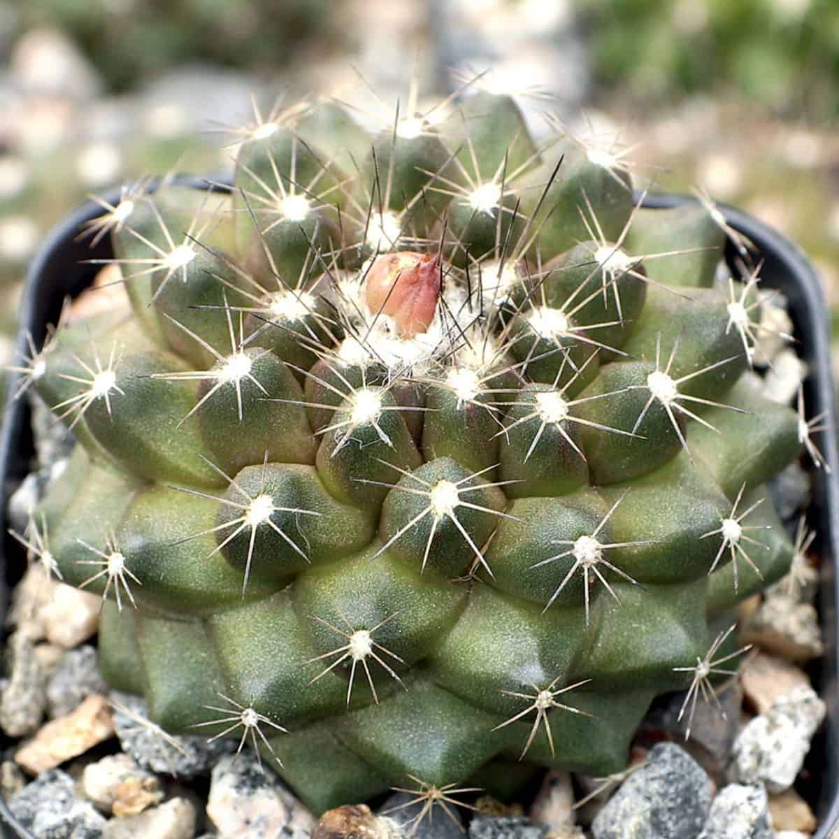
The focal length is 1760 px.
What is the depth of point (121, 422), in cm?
14.6
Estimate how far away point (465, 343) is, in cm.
14.6
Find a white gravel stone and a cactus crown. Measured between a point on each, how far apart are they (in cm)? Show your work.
White gravel stone: pixel (162, 742), depth: about 15.8 cm
Cactus crown: pixel (414, 448), depth: about 14.2 cm
Offset in the image plane: about 3.5 cm
Depth offset = 15.8 - 14.2 = 1.6 cm
Straight-line distance = sqrt(offset in the image plane^2 + depth offset^2) = sqrt(3.5^2 + 1.6^2) = 3.8 cm
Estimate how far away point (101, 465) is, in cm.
15.7
